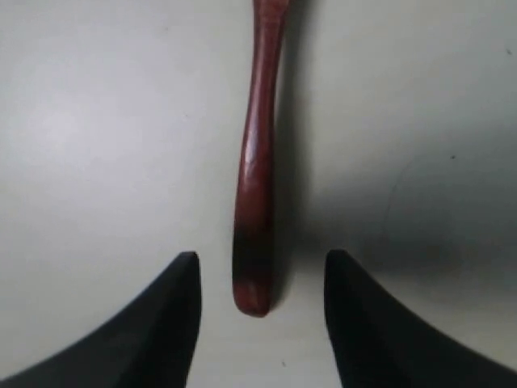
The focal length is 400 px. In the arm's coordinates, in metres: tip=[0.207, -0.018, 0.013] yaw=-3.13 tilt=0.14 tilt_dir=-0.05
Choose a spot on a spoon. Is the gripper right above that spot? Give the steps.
Spoon: at (257, 173)
Spot straight below the gripper: (266, 263)
Offset right in the image: about -0.003 m
Offset up in the image: about 0.030 m
Image right, in the arm's axes = (cos(yaw), sin(yaw)) = (cos(-3.13), sin(-3.13)) = (-1.000, -0.012)
Image up, in the arm's axes = (-sin(yaw), cos(yaw)) = (0.012, -1.000)
Move = offset right * image right + offset up * image up = -0.003 * (-1.000, -0.012) + 0.030 * (0.012, -1.000) = (0.003, -0.030) m
Target = tip + move = (0.207, -0.018) + (0.003, -0.030) = (0.210, -0.048) m
Distance to move = sqrt(0.003^2 + (-0.030)^2) = 0.030 m
Lined up (within 0.02 m)? 0.030 >= 0.02, so no
